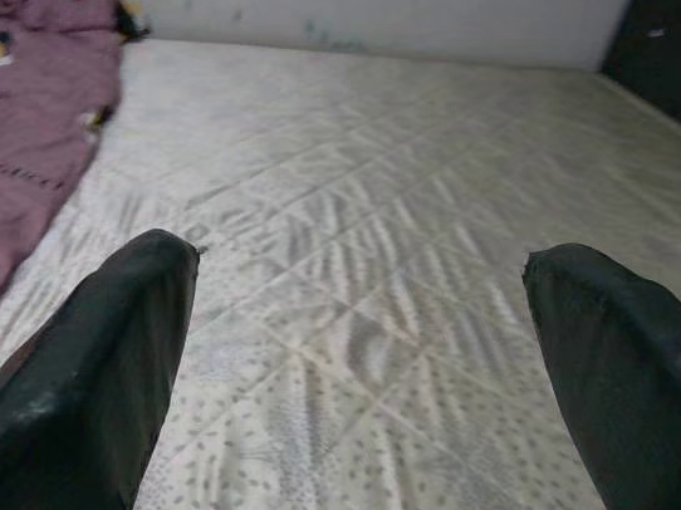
### From the camera, how far is the spot at pixel (220, 439)? Tell me briefly.
Looks like 17.8 inches.

### Is the spot at pixel (205, 109) less than 78 inches out from the lens? (yes/no)
Yes

### Depth to the spot at pixel (238, 297), please. Tell me briefly.
Roughly 23.1 inches from the viewpoint.

### I'd like to know how much farther the spot at pixel (417, 109) is than the spot at pixel (346, 455) from where the camera is. Tell me briefly.
Close to 24.5 inches.

### Which one is deeper in the image, the spot at pixel (131, 19) or the spot at pixel (219, 141)? Tell me briefly.
Looks like the spot at pixel (131, 19).

